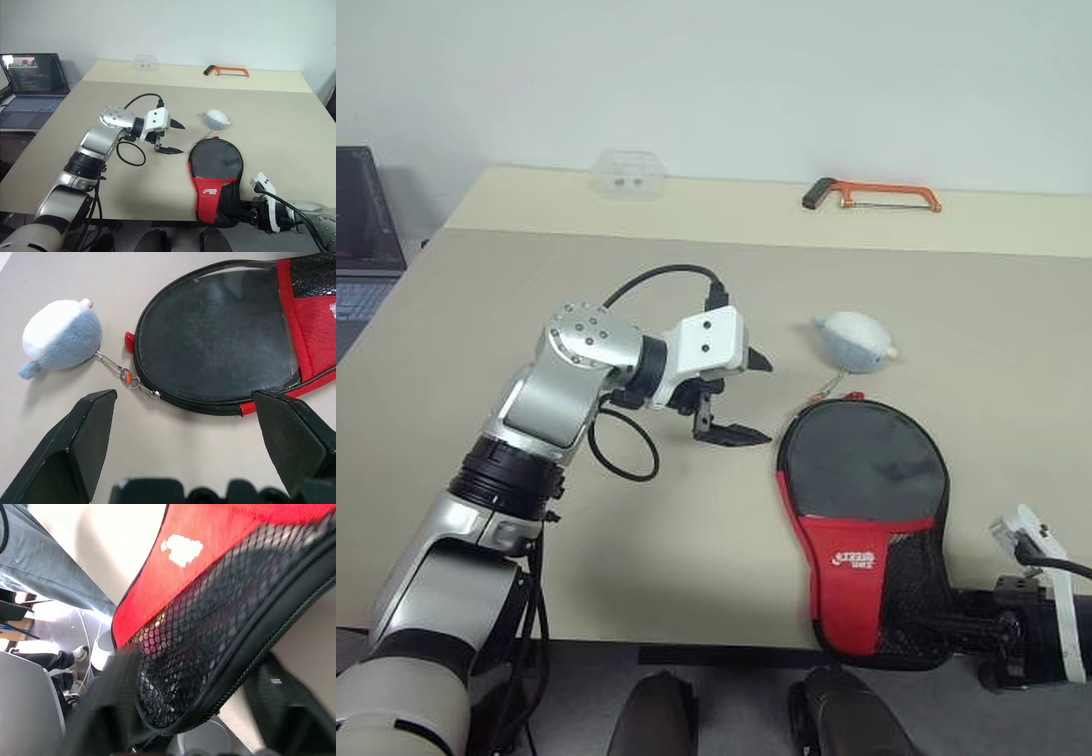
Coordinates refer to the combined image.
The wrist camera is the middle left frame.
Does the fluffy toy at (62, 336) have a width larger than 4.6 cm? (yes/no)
yes
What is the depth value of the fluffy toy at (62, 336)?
approx. 18.9 cm
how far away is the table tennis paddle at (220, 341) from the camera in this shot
approx. 19.4 cm
